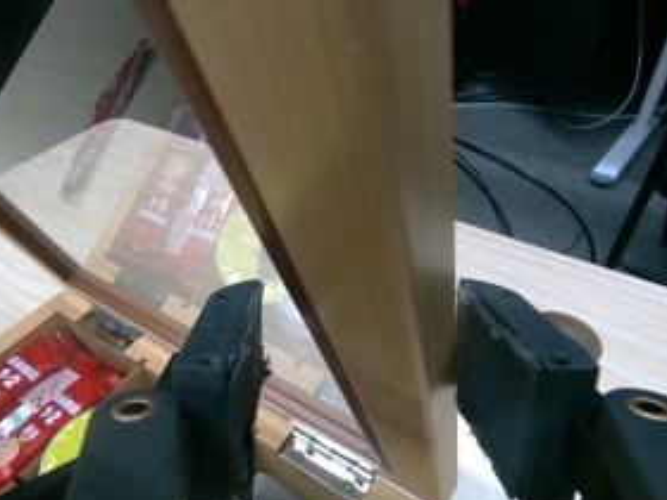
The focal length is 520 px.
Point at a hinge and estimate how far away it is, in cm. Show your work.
Location: (334, 465)
Endpoints: (289, 438), (367, 485)
Apparent span = √((367 − 289)² + (485 − 438)²) = 91 px
Physical span ≈ 3.6 cm
Depth = focal length × physical span ÷ apparent span = 520 × 3.6 ÷ 91 = 20.6 cm
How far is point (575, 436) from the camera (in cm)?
6.8
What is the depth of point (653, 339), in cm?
32.8
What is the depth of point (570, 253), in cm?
132.7
